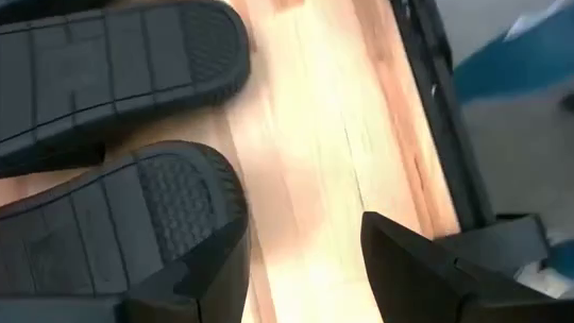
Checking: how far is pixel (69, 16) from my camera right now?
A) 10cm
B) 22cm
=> B) 22cm
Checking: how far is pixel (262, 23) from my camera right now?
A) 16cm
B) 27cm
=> B) 27cm
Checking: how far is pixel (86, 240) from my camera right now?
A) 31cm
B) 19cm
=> B) 19cm
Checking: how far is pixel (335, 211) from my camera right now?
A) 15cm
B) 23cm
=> B) 23cm
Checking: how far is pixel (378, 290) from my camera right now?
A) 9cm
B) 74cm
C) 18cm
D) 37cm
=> A) 9cm
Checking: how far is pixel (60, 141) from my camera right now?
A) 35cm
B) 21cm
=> B) 21cm
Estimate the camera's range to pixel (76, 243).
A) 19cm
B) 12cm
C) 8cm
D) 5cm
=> A) 19cm
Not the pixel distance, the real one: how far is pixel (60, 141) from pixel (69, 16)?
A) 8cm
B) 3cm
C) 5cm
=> A) 8cm
